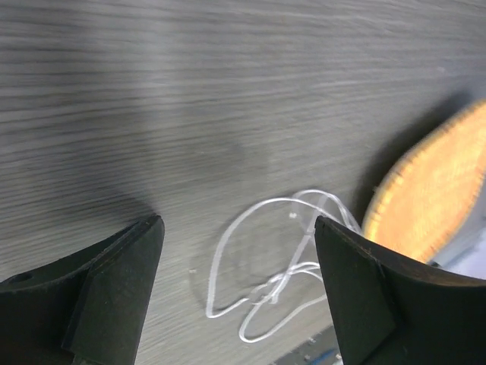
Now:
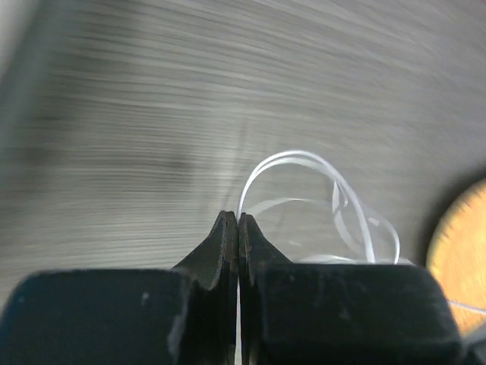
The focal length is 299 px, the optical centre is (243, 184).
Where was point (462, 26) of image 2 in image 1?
out of view
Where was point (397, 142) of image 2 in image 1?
[310, 123]
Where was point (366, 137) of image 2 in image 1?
[265, 128]
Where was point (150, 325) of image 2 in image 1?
on the gripper
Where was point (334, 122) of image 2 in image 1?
[212, 121]
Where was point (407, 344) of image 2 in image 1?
on the gripper
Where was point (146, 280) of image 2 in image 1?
on the gripper
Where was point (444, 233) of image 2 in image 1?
[376, 212]
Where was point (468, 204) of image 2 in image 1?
[400, 175]
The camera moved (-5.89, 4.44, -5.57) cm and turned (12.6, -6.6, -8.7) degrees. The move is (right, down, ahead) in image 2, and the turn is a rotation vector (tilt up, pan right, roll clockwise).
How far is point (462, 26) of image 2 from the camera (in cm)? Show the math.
In image 1: out of view, so can't triangulate
Depth by eye ~ 22.3 cm
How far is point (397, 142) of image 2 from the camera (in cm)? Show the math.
In image 1: (310, 123)
Lens distortion: small
With the camera's turn undone = (310, 123) rotated by (-12.6, 6.6, 8.7) degrees = (350, 202)
Parallax in y = 202 - 142 = 60 px
Pixels from centre = 202 - 184 = 18 px
Depth = (focal length * move down - pixels from centre * move ahead) / parallax = (299 * 4.44 - 18 * (-5.57)) / 60 = (1327.56 - (-100.26)) / 60 = 1427.82 / 60 = 23.8 cm
